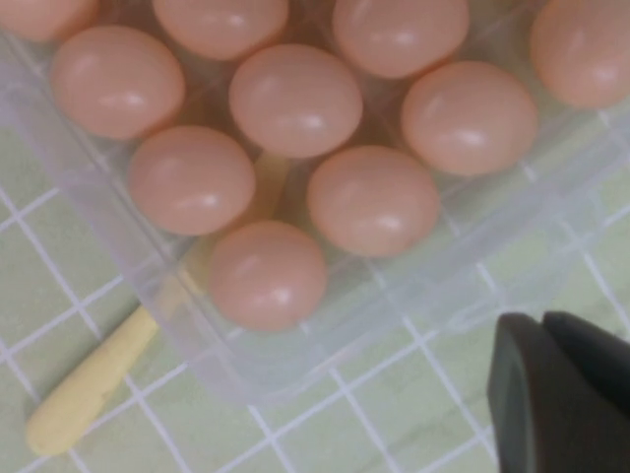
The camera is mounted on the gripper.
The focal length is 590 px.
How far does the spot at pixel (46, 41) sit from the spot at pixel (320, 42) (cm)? 11.3
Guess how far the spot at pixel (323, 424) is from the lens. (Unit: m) 0.277
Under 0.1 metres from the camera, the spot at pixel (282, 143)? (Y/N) N.
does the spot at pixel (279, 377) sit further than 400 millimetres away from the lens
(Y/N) N.
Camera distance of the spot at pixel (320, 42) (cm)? 26.2
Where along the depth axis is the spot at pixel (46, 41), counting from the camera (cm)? 24.5
